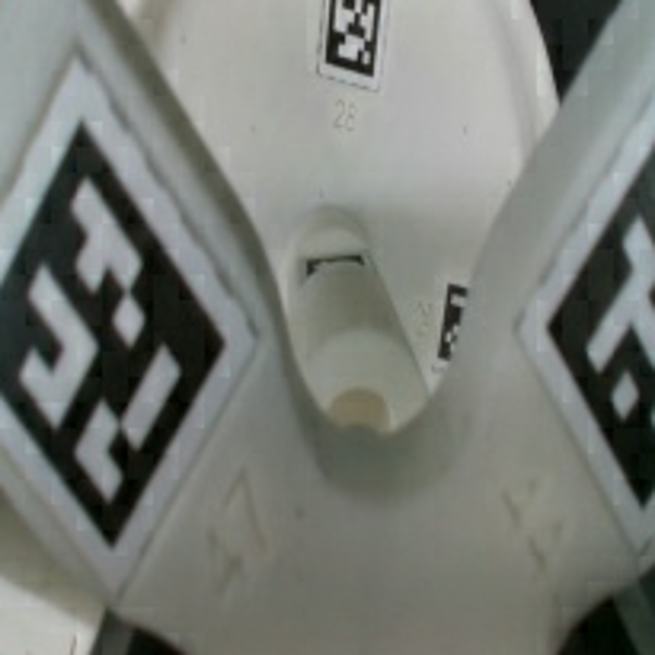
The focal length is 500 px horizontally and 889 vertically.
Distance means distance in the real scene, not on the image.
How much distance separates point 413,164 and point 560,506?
160mm

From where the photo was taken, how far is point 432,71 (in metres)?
0.206

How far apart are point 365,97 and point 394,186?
2.4cm

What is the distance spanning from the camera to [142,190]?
50 millimetres

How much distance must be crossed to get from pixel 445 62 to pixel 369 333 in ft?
0.383

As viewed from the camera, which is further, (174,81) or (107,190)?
(174,81)

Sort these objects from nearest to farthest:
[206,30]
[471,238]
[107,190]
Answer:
1. [107,190]
2. [206,30]
3. [471,238]

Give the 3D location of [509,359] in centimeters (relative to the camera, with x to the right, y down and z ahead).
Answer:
(2.0, 0.2, 5.6)

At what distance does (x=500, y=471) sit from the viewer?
0.196 feet

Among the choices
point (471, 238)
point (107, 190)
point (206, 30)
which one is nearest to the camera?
point (107, 190)

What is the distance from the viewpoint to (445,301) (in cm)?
22.4

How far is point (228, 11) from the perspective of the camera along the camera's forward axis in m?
0.195

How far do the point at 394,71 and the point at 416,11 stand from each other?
16 mm

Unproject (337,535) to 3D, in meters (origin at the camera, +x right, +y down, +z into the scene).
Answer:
(0.001, 0.014, 0.061)

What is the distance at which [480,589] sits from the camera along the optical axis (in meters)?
0.064

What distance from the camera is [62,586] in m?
0.211

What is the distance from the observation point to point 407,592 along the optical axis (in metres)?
0.063

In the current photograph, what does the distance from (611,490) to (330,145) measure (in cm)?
16.1

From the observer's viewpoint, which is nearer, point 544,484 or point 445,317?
point 544,484

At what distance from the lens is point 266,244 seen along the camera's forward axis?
21.2 centimetres

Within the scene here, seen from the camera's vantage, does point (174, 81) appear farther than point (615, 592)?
Yes

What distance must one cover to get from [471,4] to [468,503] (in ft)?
0.558

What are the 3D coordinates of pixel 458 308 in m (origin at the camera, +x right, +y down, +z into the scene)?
(0.059, -0.005, 0.224)
